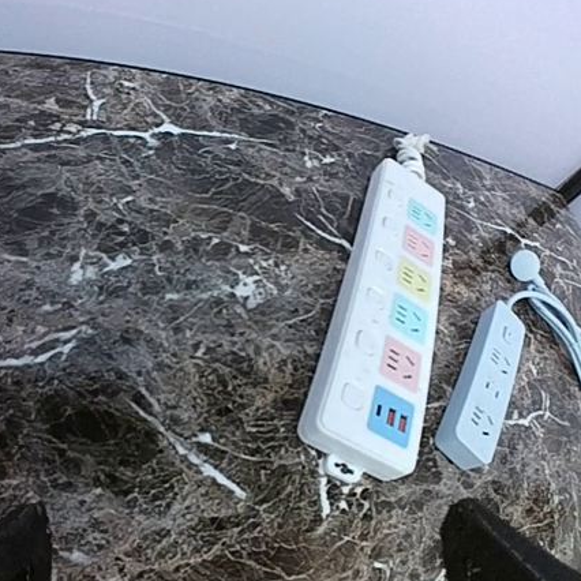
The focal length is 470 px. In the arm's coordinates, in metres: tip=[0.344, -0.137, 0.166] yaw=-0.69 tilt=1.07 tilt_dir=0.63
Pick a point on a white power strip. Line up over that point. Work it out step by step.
White power strip: at (364, 409)
Going straight down, the gripper lands at: (129, 551)
Offset right in the picture ≈ 0.132 m
Offset up in the picture ≈ 0.085 m
Picture right, in the arm's axes = (cos(yaw), sin(yaw)) = (cos(-0.69), sin(-0.69)) = (0.771, -0.637)
Picture up, in the arm's axes = (-sin(yaw), cos(yaw)) = (0.637, 0.771)
Move = offset right × picture right + offset up × picture up = 0.132 × (0.771, -0.637) + 0.085 × (0.637, 0.771) = (0.156, -0.019) m
Target = tip + move = (0.344, -0.137) + (0.156, -0.019) = (0.500, -0.156) m
Distance to move = √(0.156² + (-0.019)²) = 0.157 m
Lined up already (within 0.02 m)? 0.157 ≥ 0.02, so no
